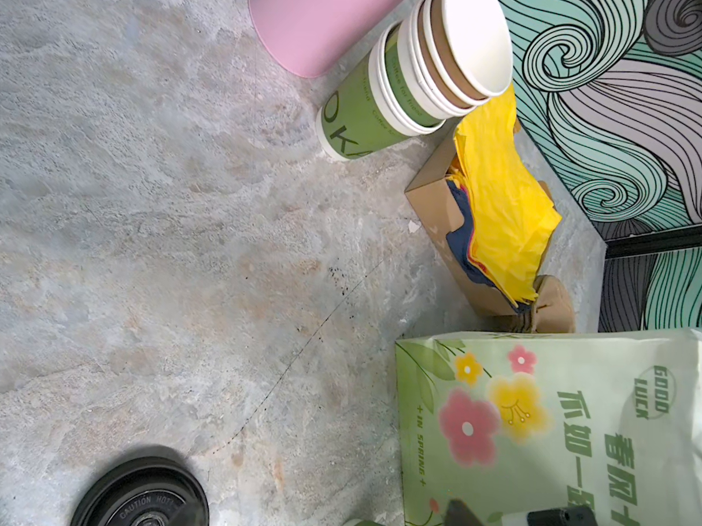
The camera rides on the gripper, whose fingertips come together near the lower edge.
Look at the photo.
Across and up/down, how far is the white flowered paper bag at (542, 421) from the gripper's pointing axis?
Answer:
6.9in right, 5.5in down
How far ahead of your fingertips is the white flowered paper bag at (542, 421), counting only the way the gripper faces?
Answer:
6.8in
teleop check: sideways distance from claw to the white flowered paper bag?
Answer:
6.9in right
